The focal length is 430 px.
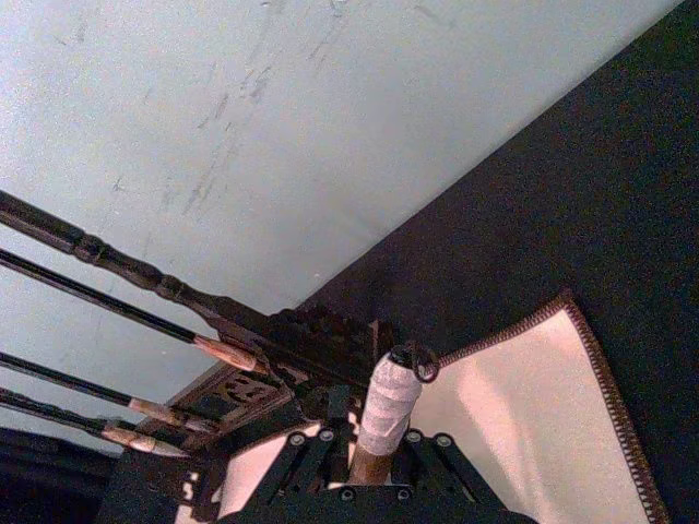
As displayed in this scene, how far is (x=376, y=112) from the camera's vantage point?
0.321 m

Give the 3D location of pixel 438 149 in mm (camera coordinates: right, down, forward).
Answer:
(73, -90, 341)

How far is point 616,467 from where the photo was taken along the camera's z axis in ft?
0.552

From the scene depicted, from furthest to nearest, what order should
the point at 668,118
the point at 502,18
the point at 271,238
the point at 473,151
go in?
the point at 271,238 → the point at 473,151 → the point at 502,18 → the point at 668,118

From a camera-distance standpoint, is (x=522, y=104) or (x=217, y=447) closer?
(x=522, y=104)

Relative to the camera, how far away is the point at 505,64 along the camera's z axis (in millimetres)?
290

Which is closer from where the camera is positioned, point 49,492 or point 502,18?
point 502,18

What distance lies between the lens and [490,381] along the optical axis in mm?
233

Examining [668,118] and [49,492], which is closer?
[668,118]

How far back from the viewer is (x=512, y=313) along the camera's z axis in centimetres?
24.7

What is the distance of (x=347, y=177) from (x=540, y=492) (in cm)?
26.3

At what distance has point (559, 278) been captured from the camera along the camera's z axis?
0.232m

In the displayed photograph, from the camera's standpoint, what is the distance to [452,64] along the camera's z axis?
0.958 ft

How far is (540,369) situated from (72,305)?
21.67 inches

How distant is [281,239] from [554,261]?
0.861 feet

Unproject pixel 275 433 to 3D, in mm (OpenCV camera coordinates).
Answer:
(-66, 158, 394)

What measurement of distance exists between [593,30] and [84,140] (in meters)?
0.385

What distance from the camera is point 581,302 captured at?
0.215m

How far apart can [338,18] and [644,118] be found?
7.51 inches

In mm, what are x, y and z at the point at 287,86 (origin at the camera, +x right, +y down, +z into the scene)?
(-43, -127, 309)

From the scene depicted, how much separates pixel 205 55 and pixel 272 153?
0.284ft

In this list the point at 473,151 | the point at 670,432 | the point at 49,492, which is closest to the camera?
the point at 670,432

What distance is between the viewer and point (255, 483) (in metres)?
0.388
